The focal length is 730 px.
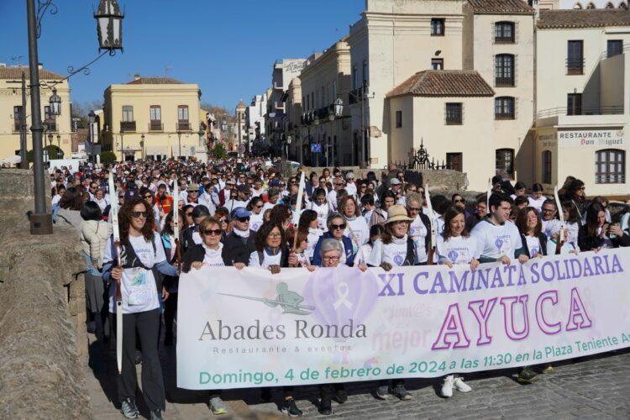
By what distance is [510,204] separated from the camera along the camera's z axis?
7582 mm

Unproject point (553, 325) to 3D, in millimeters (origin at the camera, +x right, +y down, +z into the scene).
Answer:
(2325, 1124, 7129)

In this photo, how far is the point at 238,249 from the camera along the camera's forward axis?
7.00m

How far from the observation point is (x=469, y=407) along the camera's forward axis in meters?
6.30

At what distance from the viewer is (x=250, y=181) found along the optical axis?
749 inches

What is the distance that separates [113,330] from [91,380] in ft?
1.83

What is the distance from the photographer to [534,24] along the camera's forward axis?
41.0 metres

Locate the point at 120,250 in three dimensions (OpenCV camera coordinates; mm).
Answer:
(-1548, 324, 5832)

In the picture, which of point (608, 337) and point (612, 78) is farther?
point (612, 78)

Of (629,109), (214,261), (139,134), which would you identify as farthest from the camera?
(139,134)

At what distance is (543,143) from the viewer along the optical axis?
40312 mm

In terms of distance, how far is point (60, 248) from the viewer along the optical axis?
598 centimetres

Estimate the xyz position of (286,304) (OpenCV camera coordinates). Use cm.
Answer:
(-24, 81, 630)

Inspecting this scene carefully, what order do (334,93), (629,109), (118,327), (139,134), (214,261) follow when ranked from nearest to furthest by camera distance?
(118,327) → (214,261) → (629,109) → (334,93) → (139,134)

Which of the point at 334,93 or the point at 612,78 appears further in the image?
the point at 334,93

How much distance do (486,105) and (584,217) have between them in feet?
93.2

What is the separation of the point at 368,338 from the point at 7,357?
3.77 m

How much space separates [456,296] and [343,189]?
8.56 m

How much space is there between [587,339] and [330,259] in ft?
9.36

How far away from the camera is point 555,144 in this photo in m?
38.9

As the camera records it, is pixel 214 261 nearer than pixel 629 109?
Yes

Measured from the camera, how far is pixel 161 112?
75.8 meters

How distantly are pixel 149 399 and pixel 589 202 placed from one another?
8.75m
